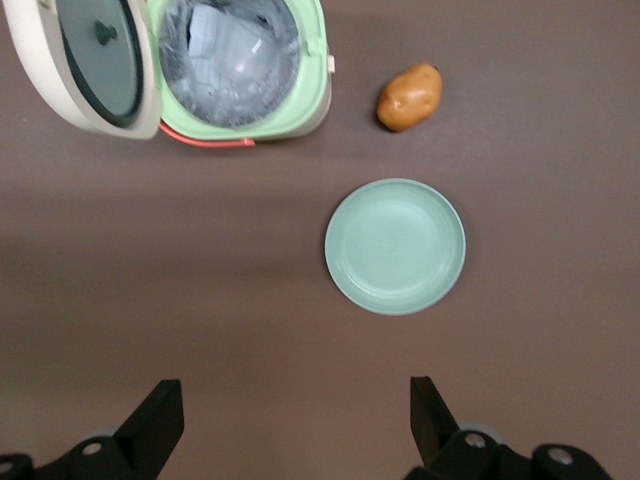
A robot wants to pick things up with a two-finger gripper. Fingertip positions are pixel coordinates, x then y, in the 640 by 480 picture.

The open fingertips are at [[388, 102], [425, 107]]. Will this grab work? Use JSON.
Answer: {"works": false, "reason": "too_narrow"}

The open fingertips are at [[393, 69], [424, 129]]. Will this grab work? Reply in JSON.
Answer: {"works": true}

